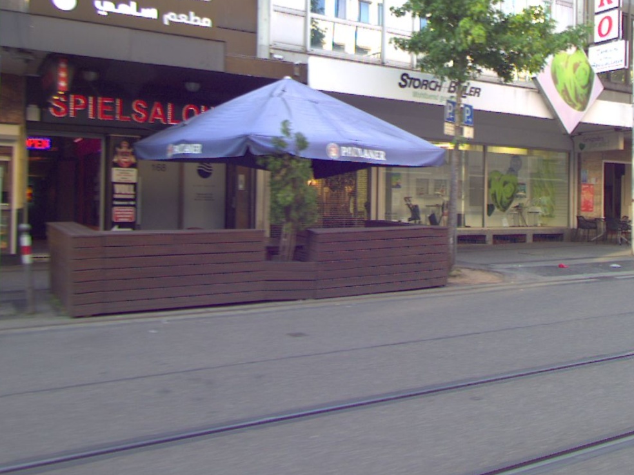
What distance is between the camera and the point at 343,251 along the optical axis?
955 cm

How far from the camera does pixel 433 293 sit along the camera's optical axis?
9.69 meters

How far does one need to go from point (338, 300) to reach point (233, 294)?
146cm

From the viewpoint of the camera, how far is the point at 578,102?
50.8 ft

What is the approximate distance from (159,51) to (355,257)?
4.78 meters

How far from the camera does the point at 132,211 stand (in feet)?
43.8

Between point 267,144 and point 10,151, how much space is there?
19.6 feet

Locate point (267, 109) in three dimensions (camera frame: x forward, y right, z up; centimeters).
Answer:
(954, -73, 187)

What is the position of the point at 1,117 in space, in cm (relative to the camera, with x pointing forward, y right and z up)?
(1172, -568, 209)

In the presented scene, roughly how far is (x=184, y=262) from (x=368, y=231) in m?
2.83

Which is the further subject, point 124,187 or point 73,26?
point 124,187

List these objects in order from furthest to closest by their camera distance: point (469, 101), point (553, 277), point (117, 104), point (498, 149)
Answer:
point (498, 149) > point (469, 101) > point (117, 104) > point (553, 277)

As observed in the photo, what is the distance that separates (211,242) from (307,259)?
1.45 meters

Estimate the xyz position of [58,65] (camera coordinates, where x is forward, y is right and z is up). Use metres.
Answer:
(10.40, -4.17, 2.69)

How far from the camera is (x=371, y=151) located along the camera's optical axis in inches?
392

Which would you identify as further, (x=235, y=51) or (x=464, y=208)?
(x=464, y=208)

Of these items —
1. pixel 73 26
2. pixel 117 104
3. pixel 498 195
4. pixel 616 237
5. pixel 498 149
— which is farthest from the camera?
pixel 498 149

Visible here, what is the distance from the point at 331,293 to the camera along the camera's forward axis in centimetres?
949

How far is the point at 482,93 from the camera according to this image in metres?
14.1

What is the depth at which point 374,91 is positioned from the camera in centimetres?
1279

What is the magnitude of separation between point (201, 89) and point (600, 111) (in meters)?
10.2

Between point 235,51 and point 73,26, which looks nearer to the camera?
point 73,26

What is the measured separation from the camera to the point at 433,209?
17733mm
